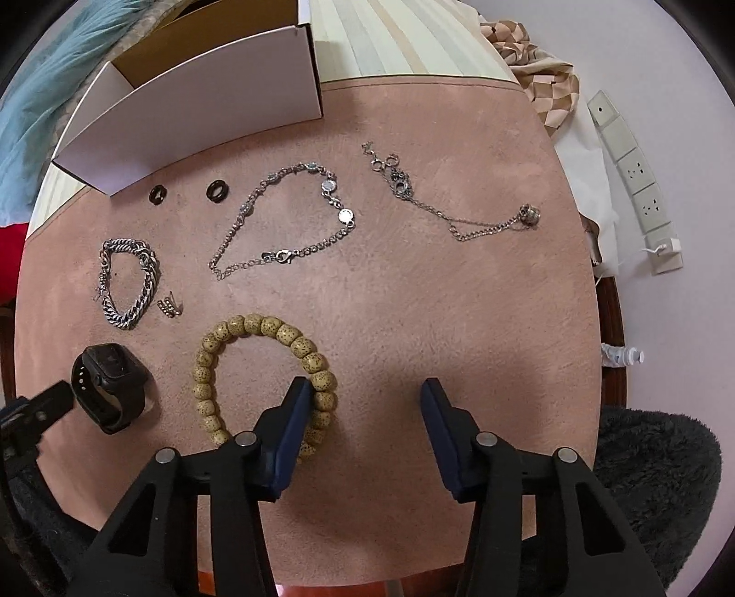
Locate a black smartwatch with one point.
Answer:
(108,386)

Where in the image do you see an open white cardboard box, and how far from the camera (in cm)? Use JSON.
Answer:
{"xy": [193, 101], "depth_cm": 9.7}

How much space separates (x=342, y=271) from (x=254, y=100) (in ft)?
0.360

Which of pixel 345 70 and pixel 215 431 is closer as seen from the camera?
pixel 215 431

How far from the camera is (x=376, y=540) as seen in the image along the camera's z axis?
0.388 feet

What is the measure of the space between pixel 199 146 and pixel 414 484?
0.765ft

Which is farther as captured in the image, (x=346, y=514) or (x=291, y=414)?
(x=346, y=514)

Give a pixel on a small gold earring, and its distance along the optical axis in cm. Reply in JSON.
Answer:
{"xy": [169, 306], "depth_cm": 13.0}

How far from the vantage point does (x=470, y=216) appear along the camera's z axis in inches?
5.36

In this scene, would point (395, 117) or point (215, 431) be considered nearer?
point (215, 431)

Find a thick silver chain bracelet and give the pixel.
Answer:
(129, 285)

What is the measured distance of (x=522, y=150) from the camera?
14.2 centimetres

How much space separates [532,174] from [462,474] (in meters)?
0.170

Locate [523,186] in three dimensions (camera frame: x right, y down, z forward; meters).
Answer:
(0.095, -0.076, 0.139)

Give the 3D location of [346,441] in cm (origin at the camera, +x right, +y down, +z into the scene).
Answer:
(-0.9, 6.1, 12.5)

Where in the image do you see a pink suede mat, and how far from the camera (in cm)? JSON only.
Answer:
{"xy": [414, 322], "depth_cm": 13.0}

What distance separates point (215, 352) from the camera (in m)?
0.127

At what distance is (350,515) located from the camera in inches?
4.73

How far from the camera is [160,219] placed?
0.136m

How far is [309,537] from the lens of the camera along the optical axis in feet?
0.387

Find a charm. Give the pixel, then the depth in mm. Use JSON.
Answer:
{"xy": [529, 215], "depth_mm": 132}

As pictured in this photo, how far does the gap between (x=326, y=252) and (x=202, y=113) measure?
112 millimetres

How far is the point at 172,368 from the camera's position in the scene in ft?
0.416
